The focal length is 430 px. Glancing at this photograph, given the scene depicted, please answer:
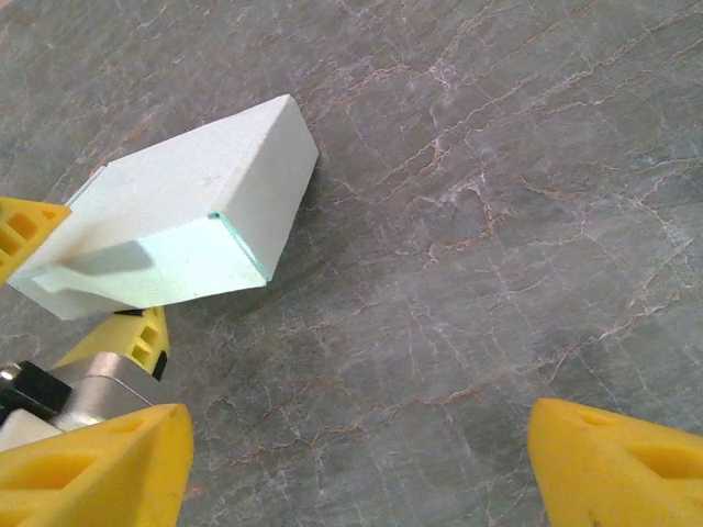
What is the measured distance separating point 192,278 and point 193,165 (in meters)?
0.057

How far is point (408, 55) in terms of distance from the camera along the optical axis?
24.6 centimetres

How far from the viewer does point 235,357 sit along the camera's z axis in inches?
10.07

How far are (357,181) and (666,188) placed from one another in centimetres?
14.5

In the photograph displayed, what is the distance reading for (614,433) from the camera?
0.242 ft

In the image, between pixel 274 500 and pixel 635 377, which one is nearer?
pixel 635 377

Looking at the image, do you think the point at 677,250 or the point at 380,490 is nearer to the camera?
the point at 677,250

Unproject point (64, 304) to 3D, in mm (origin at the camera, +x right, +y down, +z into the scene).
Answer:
(-155, 24, 226)

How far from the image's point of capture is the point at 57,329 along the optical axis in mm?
335

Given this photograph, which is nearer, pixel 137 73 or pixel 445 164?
pixel 445 164

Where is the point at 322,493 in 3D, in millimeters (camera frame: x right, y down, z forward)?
(-17, 118, 216)

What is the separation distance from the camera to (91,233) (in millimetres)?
206

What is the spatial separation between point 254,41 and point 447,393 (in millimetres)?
267

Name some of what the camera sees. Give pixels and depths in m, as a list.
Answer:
- paper box (186, 209): 0.180 m

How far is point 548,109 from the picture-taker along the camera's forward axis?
20.5 cm

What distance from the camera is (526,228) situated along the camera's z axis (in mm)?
199

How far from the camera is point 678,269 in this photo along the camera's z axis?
171mm

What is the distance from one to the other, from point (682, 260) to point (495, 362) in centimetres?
8.5
